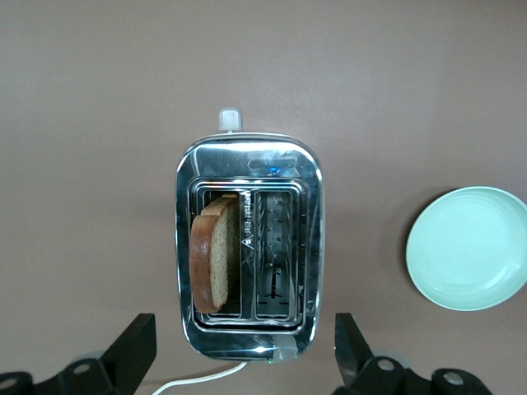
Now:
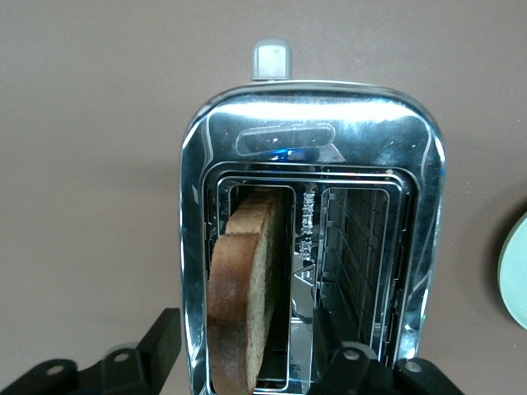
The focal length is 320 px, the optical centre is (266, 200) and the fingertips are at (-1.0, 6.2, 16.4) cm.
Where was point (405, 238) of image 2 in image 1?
[304, 219]
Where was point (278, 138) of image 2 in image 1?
[229, 164]
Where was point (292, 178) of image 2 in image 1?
[238, 186]
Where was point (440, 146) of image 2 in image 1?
[317, 166]
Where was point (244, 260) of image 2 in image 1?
[208, 227]
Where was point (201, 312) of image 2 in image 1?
[187, 267]
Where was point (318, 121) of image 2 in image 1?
[250, 154]
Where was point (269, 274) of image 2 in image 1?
[229, 247]
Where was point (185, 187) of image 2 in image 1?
[178, 192]
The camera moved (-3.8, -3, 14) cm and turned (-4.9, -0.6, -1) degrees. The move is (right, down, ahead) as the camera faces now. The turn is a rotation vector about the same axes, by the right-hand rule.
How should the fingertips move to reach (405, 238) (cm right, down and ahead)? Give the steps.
Same point in image 1: (304, 219)
Lens distortion: small
With the camera's turn undone = (304, 219) rotated by (4.9, 0.6, 1) degrees = (307, 192)
Parallax in x = 307 − 405 = -98 px
Pixels from centre = 307 − 266 = 41 px
Depth = (focal length × move right − pixels from centre × move ahead) / parallax = (320 × (-3.8) − 41 × 14) / (-98) = (-1216 − 574) / (-98) = -1790 / (-98) = 18.3 cm
Right of the camera = (x − centre x) × depth / focal length = (405 − 266) × 18.3 / 320 = 7.9 cm
Down from the camera = (y − centre y) × depth / focal length = (238 − 200) × 18.3 / 320 = 2.2 cm
From the fingertips = (right, down, depth) − fingertips = (7.9, 2.2, 18.3) − (-1.0, 6.2, 16.4) = (8.9, -4.0, 1.9) cm
Between the fingers? no
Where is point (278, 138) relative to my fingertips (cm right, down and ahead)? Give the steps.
Same point in image 1: (229, 164)
Lens distortion: small
With the camera's turn undone = (229, 164) rotated by (4.9, 0.6, 1) degrees = (233, 135)
Parallax in x = 233 − 278 = -45 px
Pixels from centre = 233 − 266 = -33 px
Depth = (focal length × move right − pixels from centre × move ahead) / parallax = (320 × (-3.8) − (-33) × 14) / (-45) = (-1216 − (-462)) / (-45) = -754 / (-45) = 16.8 cm
Right of the camera = (x − centre x) × depth / focal length = (278 − 266) × 16.8 / 320 = 0.6 cm
Down from the camera = (y − centre y) × depth / focal length = (138 − 200) × 16.8 / 320 = -3.3 cm
From the fingertips = (right, down, depth) − fingertips = (0.6, -3.3, 16.8) − (-1.0, 6.2, 16.4) = (1.6, -9.5, 0.4) cm
Between the fingers? no
